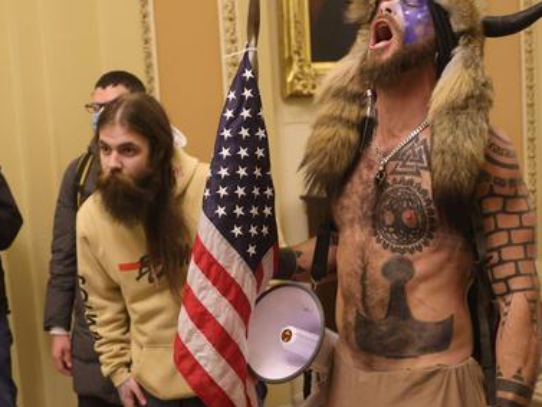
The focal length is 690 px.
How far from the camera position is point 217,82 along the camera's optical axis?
3882 millimetres

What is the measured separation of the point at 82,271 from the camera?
2474 mm

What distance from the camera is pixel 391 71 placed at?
6.05 ft

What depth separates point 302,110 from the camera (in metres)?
4.34

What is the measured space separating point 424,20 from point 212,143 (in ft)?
7.21

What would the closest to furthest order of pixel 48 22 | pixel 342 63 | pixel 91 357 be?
pixel 342 63 < pixel 91 357 < pixel 48 22

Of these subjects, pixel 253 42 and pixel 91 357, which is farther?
pixel 91 357

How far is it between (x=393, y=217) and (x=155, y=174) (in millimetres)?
929

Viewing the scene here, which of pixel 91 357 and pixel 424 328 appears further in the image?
pixel 91 357

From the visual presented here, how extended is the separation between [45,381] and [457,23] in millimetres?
2968

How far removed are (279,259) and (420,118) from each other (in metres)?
0.58

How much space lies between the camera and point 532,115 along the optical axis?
5.11 m

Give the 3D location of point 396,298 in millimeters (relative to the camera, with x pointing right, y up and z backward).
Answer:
(323, -245, -1789)

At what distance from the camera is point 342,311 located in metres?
1.94

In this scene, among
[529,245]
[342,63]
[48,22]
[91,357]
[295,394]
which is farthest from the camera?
[295,394]

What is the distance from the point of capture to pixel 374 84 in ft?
6.26

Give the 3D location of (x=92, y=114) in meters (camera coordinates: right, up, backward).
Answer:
(-0.93, 0.47, -3.56)

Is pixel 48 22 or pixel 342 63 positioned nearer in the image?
pixel 342 63

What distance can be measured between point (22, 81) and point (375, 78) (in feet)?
7.84

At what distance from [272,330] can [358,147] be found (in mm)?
589

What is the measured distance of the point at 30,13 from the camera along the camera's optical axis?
359 centimetres

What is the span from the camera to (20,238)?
376 centimetres

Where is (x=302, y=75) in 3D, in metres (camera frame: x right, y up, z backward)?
(0.20, 0.79, -4.25)
